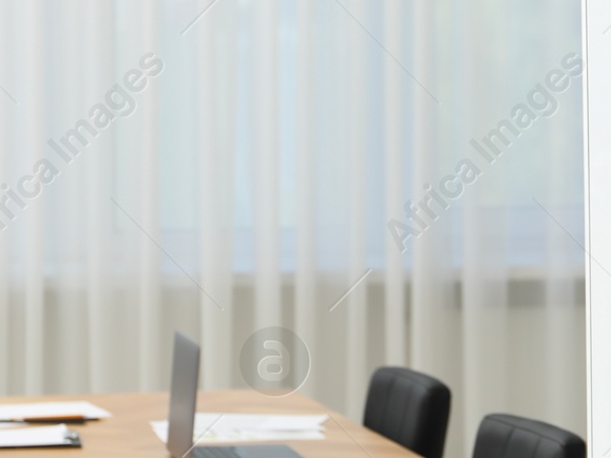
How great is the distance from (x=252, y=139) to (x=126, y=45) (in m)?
0.47

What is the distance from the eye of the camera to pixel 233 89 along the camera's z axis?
4959 mm

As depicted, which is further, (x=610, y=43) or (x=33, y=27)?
(x=33, y=27)

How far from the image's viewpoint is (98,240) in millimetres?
4915

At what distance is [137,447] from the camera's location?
11.0 ft

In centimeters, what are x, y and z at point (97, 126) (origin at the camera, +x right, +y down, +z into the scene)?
(-62, -31, 492)

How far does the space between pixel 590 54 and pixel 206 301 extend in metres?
2.87

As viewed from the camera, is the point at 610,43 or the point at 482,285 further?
the point at 482,285

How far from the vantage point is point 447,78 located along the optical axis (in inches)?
200

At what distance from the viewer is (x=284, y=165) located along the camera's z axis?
5.02m

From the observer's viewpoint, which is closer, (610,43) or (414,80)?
(610,43)

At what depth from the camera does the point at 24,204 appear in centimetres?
489

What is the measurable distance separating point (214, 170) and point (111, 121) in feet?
1.12

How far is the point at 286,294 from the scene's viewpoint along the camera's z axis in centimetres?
508

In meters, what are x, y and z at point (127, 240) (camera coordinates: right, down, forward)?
(-0.54, 0.03, 4.97)

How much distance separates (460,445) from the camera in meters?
5.14

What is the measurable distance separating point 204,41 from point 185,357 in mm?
1944

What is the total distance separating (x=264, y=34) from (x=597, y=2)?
2784 mm

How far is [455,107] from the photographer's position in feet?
16.7

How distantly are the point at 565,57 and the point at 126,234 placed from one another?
1493 mm

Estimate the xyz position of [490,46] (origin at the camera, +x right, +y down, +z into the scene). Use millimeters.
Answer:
(587, -580, 5085)
